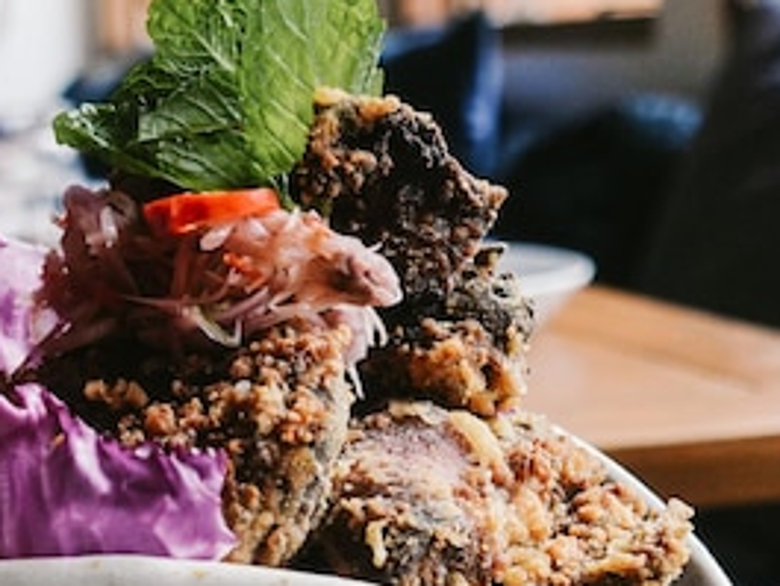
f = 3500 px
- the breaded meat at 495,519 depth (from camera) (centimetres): 58.5
